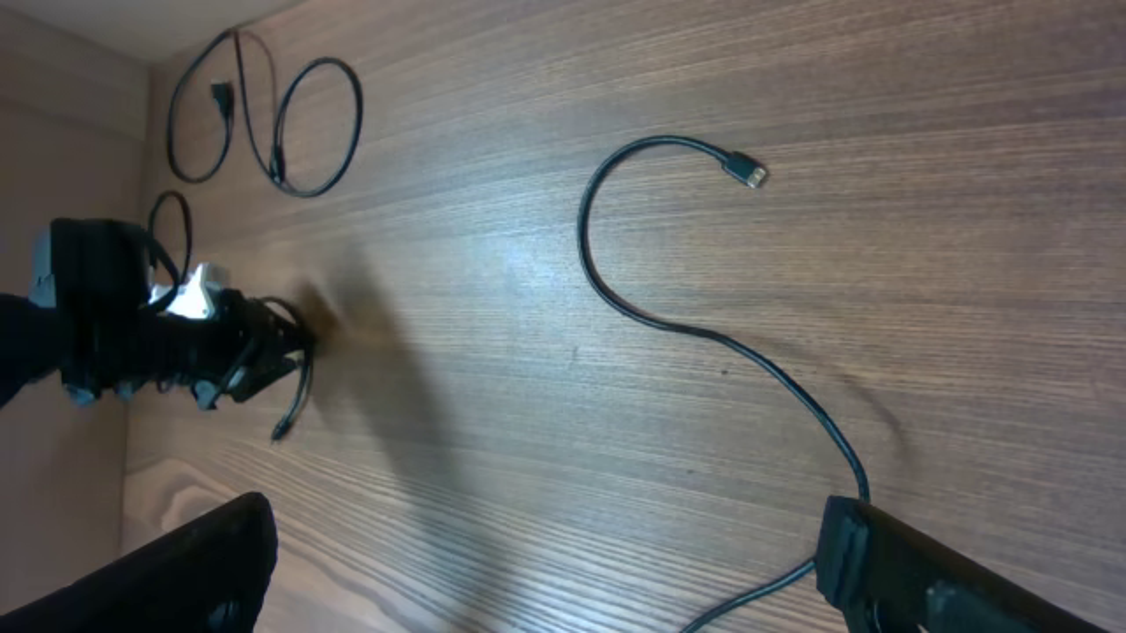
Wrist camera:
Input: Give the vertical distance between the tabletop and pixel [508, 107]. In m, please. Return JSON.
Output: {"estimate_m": 0.000}
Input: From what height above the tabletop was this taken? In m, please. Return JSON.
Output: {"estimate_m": 0.388}
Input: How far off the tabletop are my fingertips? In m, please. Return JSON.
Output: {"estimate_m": 0.305}
